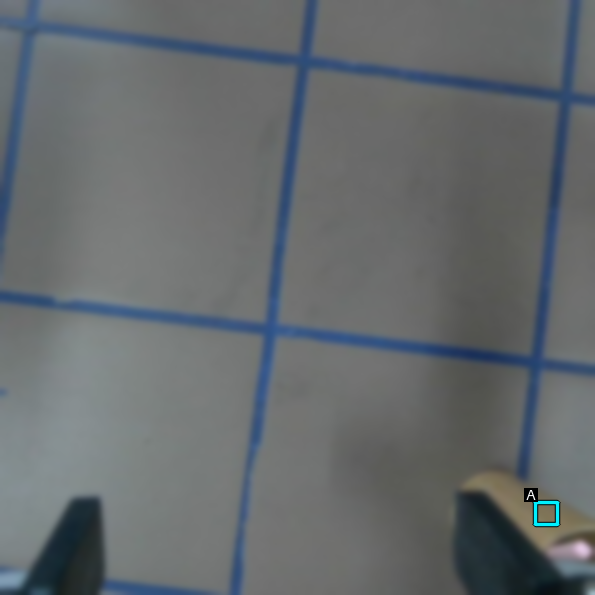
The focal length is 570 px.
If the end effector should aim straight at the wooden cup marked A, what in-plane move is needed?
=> The move is 8.4 in right and 4.7 in down.
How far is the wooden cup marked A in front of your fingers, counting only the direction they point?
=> 9.4 in along the approach axis.
